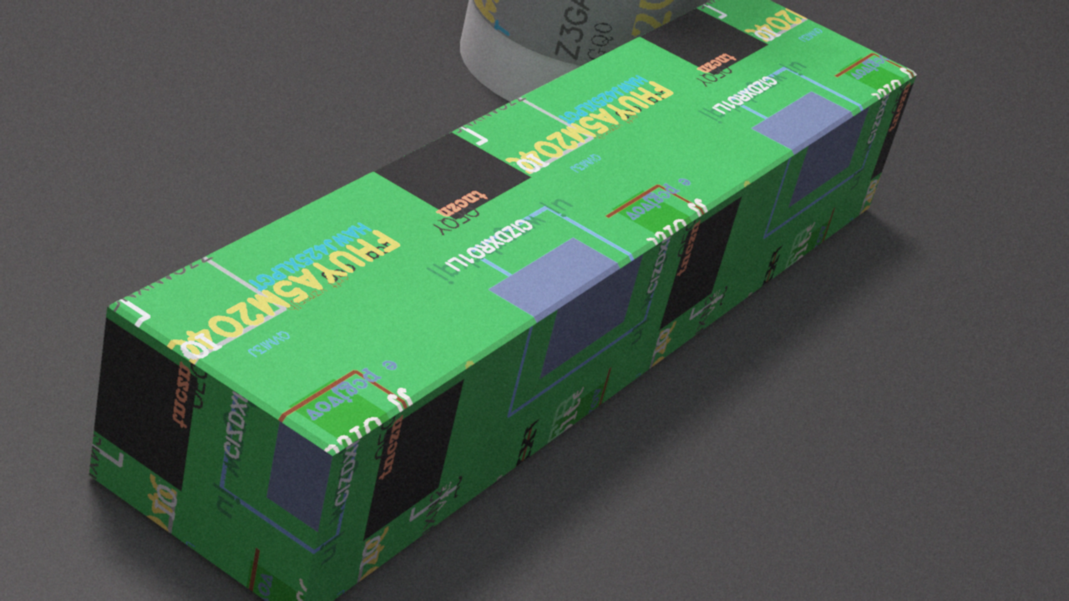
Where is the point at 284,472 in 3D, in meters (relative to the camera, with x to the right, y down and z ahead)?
(-0.039, 0.026, 0.315)

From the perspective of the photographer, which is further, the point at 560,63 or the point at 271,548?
the point at 560,63

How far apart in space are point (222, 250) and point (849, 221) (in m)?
0.18

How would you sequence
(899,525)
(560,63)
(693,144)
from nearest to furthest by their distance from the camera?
(899,525) < (693,144) < (560,63)

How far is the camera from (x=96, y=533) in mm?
336

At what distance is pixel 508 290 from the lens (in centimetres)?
35.1

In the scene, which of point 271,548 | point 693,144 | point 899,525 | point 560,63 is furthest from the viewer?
point 560,63

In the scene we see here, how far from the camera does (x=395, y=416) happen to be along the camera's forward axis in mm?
318

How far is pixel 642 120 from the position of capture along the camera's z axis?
1.343 ft

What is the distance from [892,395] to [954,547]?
0.04m

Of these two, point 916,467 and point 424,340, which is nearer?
point 424,340

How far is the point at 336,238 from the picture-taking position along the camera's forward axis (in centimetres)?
35.3

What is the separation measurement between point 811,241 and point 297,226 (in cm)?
14.1

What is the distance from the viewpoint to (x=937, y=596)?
36.7cm

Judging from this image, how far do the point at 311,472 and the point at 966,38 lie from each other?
1.018 feet

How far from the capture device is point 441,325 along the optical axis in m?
0.34

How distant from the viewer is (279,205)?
425 millimetres

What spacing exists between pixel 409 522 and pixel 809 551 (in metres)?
0.08

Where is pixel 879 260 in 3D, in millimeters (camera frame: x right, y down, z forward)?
(77, -9, 457)

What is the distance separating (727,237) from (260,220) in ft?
0.32

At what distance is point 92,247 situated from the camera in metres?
0.40

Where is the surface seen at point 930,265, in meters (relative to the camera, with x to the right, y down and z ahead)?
(0.089, -0.008, 0.460)
